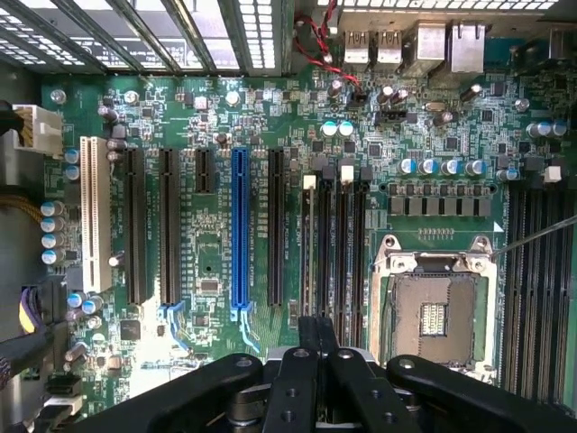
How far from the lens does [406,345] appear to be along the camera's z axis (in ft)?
0.698

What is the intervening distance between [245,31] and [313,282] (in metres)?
0.136

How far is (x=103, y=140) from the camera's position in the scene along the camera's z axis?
0.194m

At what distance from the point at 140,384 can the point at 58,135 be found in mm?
153

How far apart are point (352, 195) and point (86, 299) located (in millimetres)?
166

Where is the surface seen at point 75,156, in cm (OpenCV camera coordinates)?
(-12.0, -3.6, 19.8)

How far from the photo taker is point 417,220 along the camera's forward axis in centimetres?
21.0

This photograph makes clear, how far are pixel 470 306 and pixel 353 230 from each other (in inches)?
3.36

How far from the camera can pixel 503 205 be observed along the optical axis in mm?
211

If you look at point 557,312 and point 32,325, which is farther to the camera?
point 557,312

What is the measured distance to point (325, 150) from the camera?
0.208 metres

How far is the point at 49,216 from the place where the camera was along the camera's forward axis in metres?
0.200

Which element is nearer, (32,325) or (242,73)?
(32,325)

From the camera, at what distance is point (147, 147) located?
20.6 cm

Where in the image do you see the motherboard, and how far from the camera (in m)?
[217, 135], 0.205 m

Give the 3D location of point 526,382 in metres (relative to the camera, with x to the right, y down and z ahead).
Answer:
(0.147, 0.100, 0.216)

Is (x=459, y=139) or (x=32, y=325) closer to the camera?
(x=32, y=325)

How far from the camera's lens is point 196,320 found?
8.35 inches
